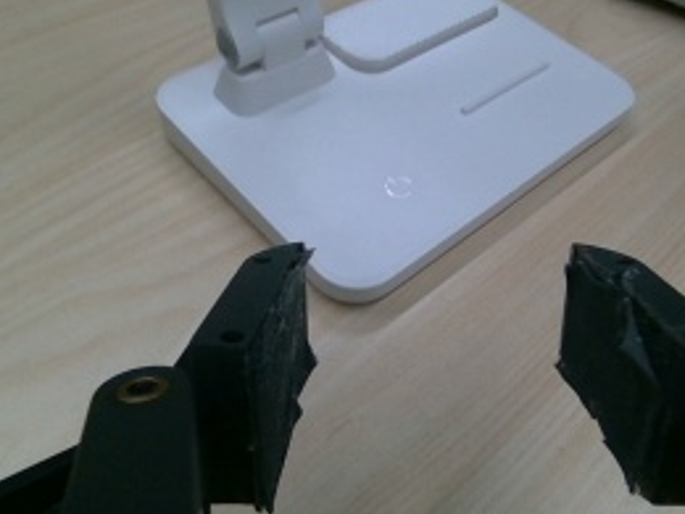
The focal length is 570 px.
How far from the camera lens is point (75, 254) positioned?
0.194 metres

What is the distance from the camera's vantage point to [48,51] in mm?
265

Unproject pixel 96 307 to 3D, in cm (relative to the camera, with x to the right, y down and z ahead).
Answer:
(-7.5, 1.5, 18.1)

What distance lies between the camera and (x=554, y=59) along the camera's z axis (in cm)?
24.5

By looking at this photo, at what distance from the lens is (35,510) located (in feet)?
0.206

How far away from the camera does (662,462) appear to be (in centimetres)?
6.9

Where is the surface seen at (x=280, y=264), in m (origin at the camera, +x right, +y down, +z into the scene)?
(-0.009, 0.001, 0.087)

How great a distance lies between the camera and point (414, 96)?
22.6cm

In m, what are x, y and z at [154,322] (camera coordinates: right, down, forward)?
(-0.056, 0.020, 0.178)

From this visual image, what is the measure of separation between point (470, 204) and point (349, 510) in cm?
10.2

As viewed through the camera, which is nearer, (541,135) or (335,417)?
(335,417)

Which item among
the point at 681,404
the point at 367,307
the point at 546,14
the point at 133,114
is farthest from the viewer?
the point at 546,14

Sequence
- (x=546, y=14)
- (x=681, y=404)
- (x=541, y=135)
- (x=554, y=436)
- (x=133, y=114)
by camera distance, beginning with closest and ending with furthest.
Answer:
(x=681, y=404)
(x=554, y=436)
(x=541, y=135)
(x=133, y=114)
(x=546, y=14)

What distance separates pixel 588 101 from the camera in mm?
227

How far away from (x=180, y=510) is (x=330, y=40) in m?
0.221

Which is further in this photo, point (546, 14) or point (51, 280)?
point (546, 14)

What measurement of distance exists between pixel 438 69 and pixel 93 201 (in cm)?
14.3

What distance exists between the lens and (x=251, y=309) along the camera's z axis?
7.5 centimetres

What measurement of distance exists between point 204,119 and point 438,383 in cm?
12.8

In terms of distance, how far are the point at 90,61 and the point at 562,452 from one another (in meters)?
0.245

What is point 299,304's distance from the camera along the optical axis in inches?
3.56

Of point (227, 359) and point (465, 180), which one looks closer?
point (227, 359)

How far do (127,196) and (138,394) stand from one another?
0.159m
